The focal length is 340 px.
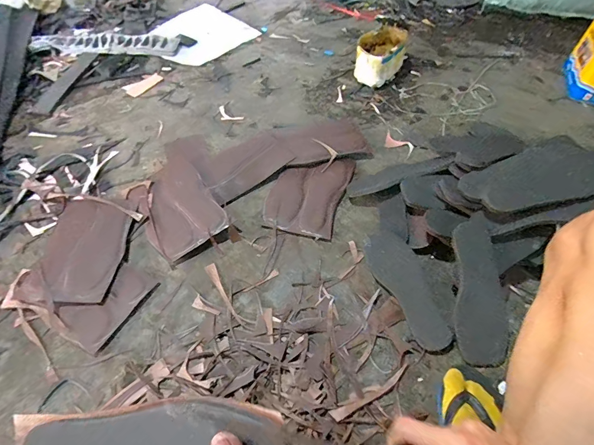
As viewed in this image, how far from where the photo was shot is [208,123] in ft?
3.497

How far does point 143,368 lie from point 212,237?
0.970 feet

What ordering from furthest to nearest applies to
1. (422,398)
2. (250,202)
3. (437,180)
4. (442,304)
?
(250,202), (437,180), (442,304), (422,398)

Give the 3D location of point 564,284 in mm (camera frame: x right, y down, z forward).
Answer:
(293, 68, 373)

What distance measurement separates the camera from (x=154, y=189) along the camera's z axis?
2.883ft

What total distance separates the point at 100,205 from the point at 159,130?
323 millimetres

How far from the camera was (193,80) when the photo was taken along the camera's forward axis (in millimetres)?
1215

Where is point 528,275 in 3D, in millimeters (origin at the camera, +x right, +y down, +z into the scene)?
(479, 110, 703)

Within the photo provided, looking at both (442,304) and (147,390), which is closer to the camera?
(147,390)

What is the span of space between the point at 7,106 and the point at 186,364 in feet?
3.474

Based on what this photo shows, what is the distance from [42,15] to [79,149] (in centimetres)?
87.2

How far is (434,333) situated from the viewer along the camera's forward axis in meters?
0.659

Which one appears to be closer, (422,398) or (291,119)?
(422,398)

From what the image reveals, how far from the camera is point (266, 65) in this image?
125.4cm

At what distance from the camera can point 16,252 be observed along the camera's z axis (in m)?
0.794

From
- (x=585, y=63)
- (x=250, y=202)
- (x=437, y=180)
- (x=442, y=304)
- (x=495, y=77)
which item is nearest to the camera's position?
(x=442, y=304)

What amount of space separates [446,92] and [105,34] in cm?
130.9

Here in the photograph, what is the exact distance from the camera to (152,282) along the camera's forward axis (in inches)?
29.36

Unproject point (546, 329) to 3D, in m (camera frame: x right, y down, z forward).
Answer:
(0.283, 0.121, 0.386)

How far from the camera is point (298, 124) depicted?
1.042m

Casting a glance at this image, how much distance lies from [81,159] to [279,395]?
2.784 feet

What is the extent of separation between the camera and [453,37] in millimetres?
1355

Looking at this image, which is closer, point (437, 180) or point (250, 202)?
point (437, 180)
